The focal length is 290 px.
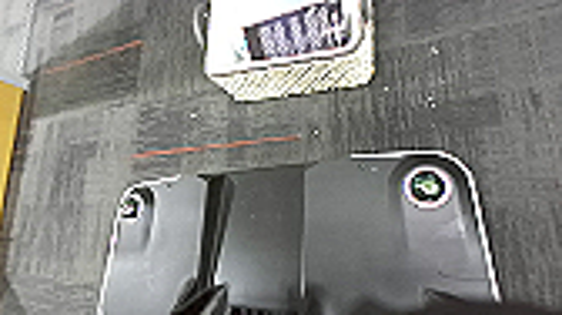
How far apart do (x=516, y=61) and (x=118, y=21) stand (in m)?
1.35

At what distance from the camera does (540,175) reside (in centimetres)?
55.3

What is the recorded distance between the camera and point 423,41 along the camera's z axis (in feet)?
2.26

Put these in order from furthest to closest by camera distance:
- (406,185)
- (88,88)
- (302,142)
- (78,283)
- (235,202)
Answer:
(88,88) → (78,283) → (302,142) → (235,202) → (406,185)

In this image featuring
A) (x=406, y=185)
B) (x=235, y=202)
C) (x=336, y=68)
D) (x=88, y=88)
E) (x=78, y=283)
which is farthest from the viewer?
(x=88, y=88)

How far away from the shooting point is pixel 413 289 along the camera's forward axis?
0.36 meters

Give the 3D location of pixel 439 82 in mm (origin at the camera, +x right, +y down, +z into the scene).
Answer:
(377, -176, 656)

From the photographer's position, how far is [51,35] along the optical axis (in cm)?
141.5

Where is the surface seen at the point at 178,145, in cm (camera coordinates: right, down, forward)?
(-30.3, -4.6, 94.3)

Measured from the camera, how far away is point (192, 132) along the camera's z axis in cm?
93.0

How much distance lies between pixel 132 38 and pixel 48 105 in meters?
0.54

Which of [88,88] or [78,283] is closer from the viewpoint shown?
[78,283]

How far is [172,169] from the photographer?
938mm

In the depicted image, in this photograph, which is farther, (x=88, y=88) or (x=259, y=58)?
(x=88, y=88)

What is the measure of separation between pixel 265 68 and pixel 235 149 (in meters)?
0.27

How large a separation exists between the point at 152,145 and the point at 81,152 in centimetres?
37.6

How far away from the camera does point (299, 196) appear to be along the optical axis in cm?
47.7

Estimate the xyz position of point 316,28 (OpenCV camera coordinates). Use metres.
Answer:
(0.100, -0.304, 0.675)

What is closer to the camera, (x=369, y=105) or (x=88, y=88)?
(x=369, y=105)

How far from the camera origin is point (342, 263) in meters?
0.41

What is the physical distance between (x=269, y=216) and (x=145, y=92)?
0.80 meters

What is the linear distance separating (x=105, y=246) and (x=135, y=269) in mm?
563

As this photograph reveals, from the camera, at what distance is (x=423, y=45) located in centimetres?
68.7
